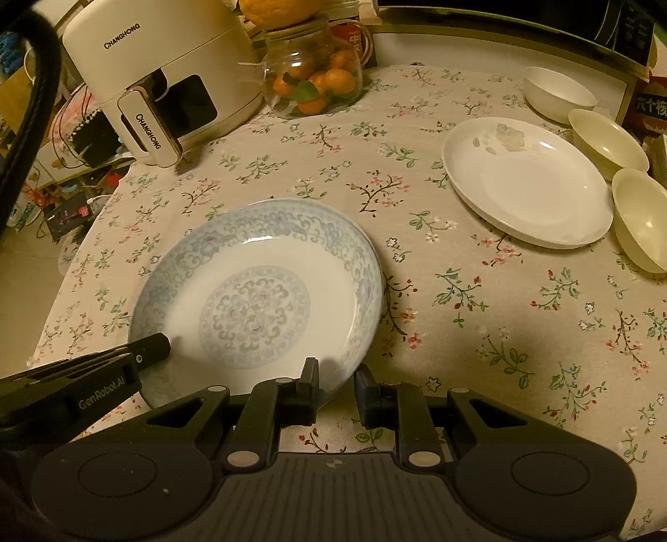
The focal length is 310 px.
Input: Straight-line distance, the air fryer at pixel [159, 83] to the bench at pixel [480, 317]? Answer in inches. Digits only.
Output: 16.8
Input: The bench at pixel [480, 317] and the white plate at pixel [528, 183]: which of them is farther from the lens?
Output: white plate
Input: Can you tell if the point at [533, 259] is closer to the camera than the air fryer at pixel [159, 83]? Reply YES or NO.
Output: YES.
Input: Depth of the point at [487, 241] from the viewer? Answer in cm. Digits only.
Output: 22.6
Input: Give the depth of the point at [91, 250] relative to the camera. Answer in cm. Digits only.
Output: 33.3
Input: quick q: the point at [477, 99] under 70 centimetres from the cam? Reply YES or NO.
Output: YES.
